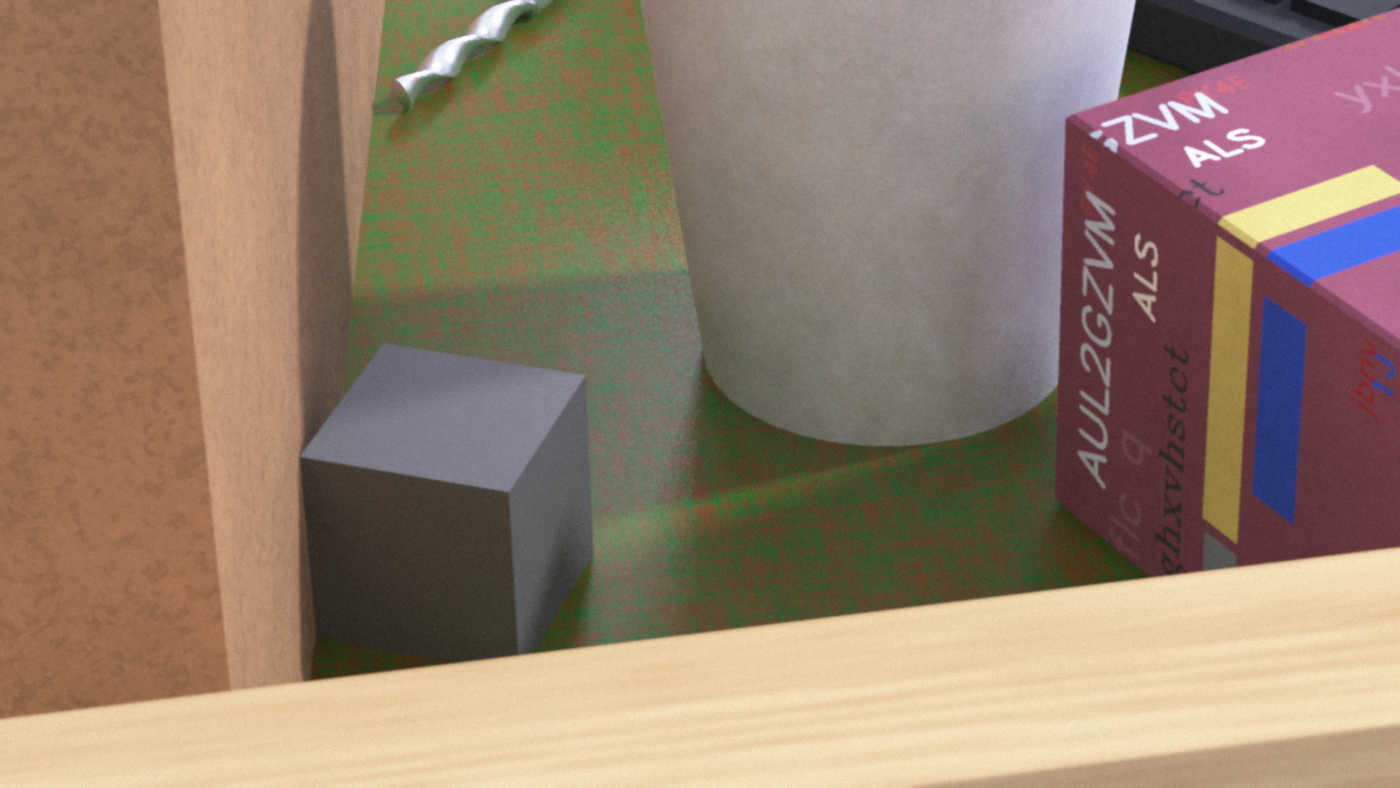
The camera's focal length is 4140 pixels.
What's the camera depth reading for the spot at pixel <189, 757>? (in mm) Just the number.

281

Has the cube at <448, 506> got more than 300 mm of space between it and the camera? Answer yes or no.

yes

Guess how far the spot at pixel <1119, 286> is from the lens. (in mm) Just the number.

575

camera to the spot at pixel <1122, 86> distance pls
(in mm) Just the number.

716

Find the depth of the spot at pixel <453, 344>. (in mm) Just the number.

650

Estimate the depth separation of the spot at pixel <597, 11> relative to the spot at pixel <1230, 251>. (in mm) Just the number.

197

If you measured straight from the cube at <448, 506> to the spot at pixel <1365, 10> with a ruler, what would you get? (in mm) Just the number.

217

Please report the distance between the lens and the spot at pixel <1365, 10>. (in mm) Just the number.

701

